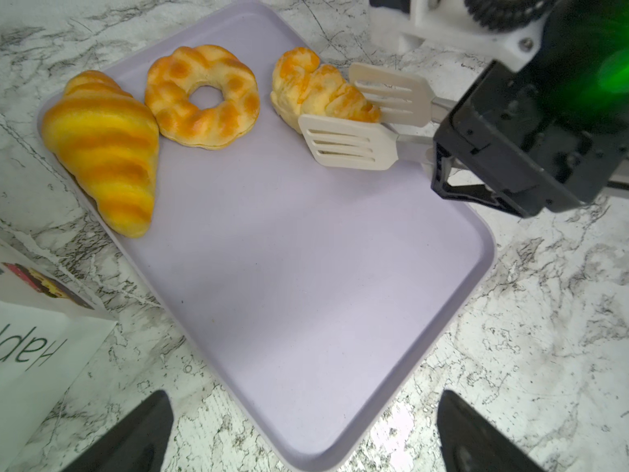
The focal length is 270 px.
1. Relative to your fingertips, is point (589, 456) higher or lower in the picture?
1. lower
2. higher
1. lower
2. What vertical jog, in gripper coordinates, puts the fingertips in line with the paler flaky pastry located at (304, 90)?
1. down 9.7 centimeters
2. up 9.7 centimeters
2. up 9.7 centimeters
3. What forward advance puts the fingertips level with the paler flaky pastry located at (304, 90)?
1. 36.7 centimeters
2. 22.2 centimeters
2. 22.2 centimeters
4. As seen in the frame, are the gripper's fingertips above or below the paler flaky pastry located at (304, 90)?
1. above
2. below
2. below
